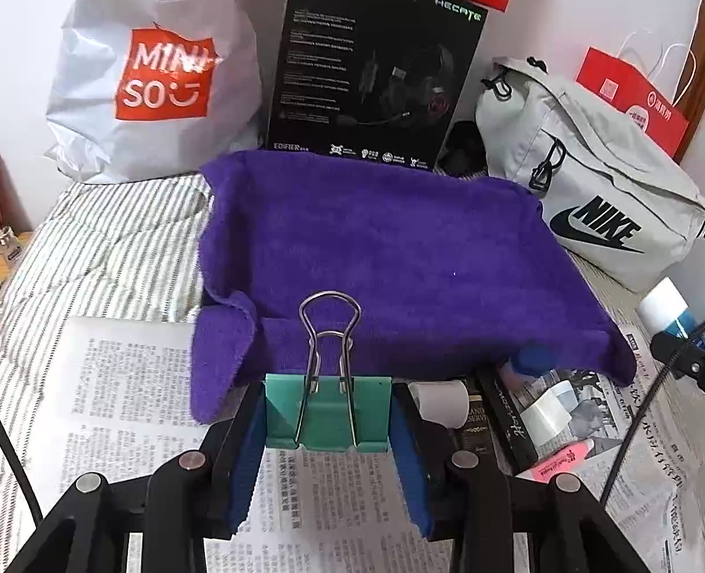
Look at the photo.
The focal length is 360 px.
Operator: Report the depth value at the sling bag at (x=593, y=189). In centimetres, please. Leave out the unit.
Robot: 33.8
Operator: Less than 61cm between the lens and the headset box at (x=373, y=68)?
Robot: Yes
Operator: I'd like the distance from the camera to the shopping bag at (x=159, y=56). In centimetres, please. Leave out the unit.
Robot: 21.6
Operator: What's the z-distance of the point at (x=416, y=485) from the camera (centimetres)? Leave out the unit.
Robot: 7.5
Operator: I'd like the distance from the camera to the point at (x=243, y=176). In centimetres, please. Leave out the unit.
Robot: 29.3
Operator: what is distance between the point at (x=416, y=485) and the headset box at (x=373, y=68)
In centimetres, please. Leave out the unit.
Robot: 37.4
